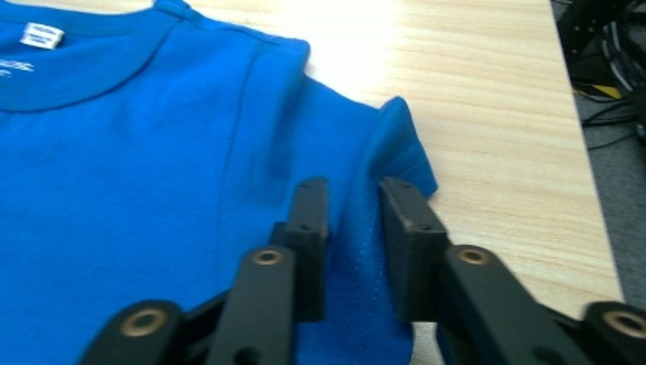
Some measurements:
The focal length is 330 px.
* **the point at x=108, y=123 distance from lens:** 14 cm
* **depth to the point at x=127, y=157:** 13 cm
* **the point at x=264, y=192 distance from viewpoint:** 10 cm
